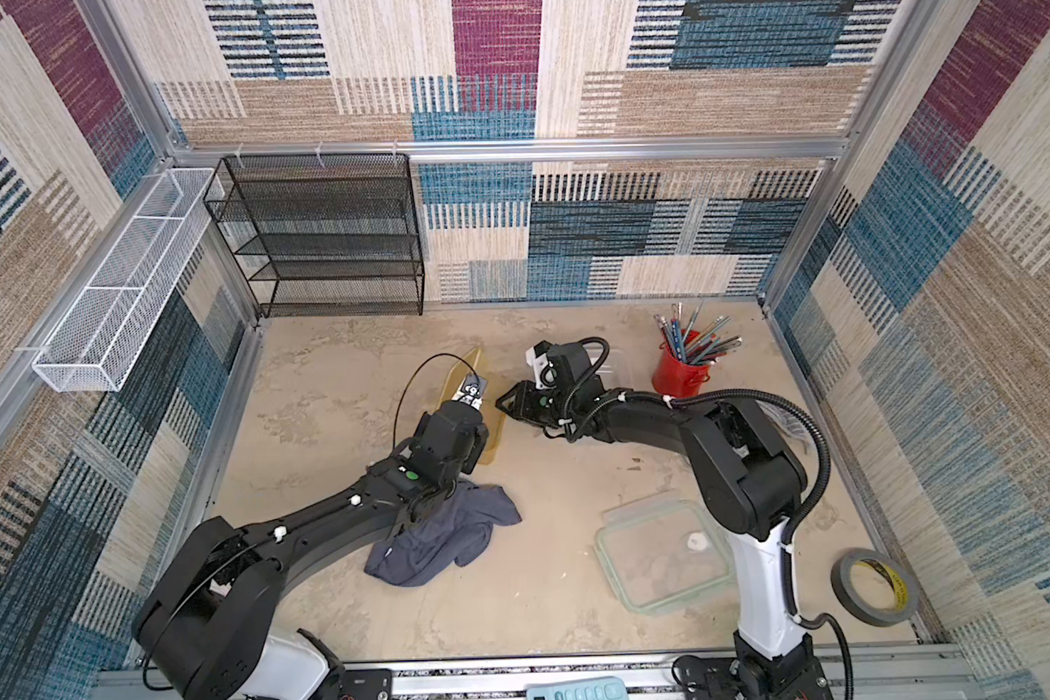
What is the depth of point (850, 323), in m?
1.00
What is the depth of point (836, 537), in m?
0.91
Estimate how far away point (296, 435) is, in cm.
102.6
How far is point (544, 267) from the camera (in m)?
1.20
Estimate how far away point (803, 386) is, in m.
1.14
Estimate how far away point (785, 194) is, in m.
1.07
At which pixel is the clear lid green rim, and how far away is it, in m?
(656, 552), 0.879 m
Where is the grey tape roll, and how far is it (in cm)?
(844, 564), 83.7 cm
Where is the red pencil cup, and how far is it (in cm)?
(675, 377), 103.6 cm
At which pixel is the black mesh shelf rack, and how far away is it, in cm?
(313, 234), 111.7 cm
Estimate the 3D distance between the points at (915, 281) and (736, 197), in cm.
35.1
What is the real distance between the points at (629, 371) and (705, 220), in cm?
36.4
